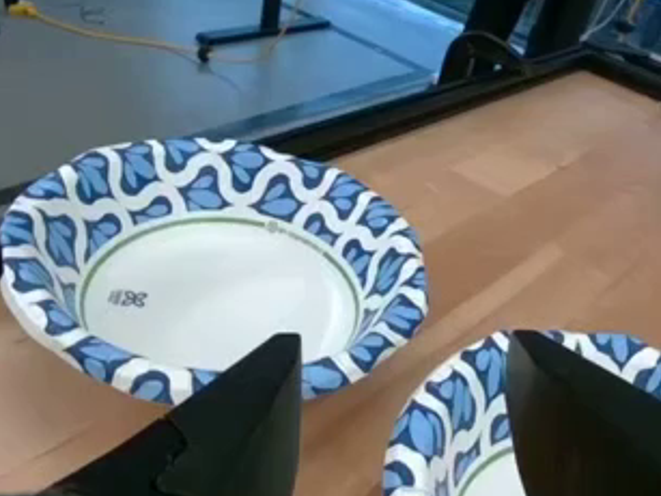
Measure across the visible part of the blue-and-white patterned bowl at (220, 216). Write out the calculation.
Actual span ≈ 17.0 cm
Edges: (0, 278), (420, 259)
Span in pixels = sqrt((420 - 0)^2 + (278 - 259)^2) = 420 px
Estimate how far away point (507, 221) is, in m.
0.446
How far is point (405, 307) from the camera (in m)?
0.285
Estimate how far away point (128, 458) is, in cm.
6.7
